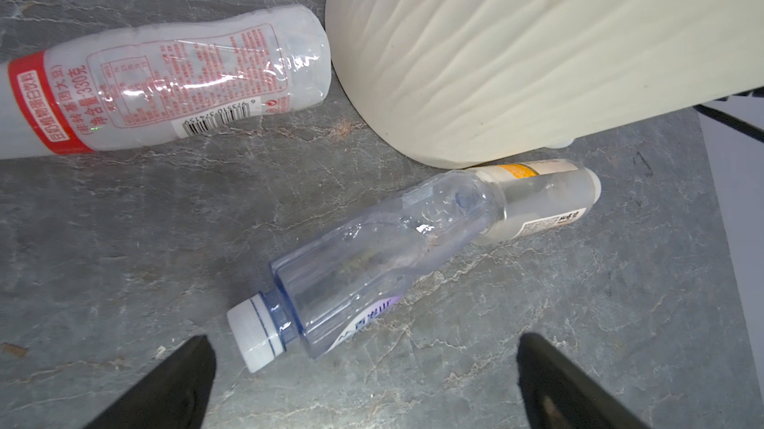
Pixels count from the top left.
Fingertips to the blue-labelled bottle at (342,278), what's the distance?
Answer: 6.9 cm.
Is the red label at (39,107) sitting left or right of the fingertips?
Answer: Left.
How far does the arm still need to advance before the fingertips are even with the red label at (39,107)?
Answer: 7.1 cm.
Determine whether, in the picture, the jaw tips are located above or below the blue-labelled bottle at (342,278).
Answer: Below.
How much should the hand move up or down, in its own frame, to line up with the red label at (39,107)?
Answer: Up by 5.5 cm.
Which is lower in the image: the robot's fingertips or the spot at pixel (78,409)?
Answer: The spot at pixel (78,409).
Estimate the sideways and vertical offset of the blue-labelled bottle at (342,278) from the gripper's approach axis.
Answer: Left by 0.7 cm / down by 2.9 cm.
